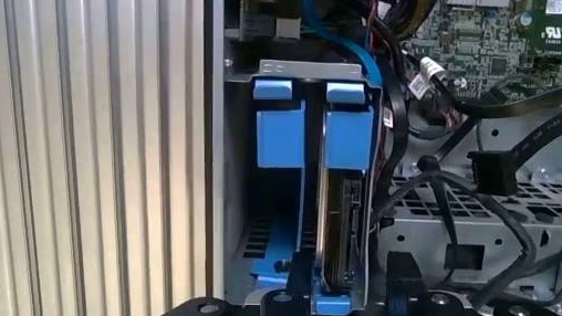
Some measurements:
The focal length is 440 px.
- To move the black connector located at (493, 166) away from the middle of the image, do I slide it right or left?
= right
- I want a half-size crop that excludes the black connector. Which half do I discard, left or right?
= right
